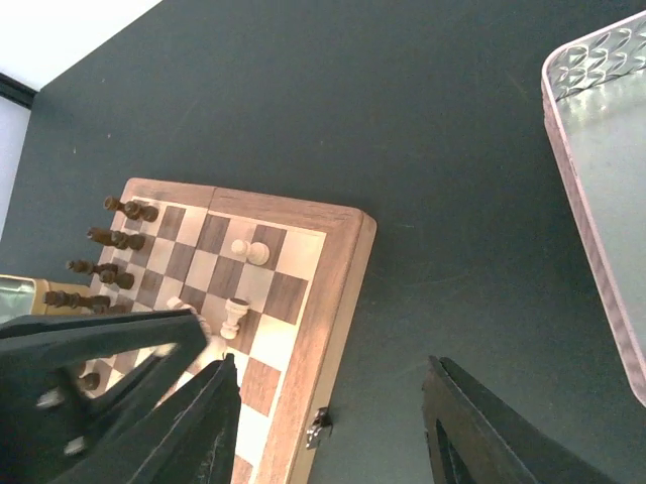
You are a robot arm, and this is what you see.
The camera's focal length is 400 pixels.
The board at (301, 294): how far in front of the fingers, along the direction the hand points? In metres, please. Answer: 0.149 metres in the pointing direction.
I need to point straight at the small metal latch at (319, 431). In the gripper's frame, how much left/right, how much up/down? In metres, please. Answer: Shift 0.004 metres left and 0.140 metres down.
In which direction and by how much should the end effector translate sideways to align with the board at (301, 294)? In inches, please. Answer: Should be 0.7 inches left.
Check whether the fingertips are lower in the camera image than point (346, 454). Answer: No.
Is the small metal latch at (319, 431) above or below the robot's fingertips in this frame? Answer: The small metal latch at (319, 431) appears below the robot's fingertips in the frame.
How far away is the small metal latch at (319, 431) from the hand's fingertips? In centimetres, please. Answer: About 17.1 centimetres.
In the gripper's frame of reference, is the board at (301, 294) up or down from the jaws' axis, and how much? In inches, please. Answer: You'd move 2.9 inches down.
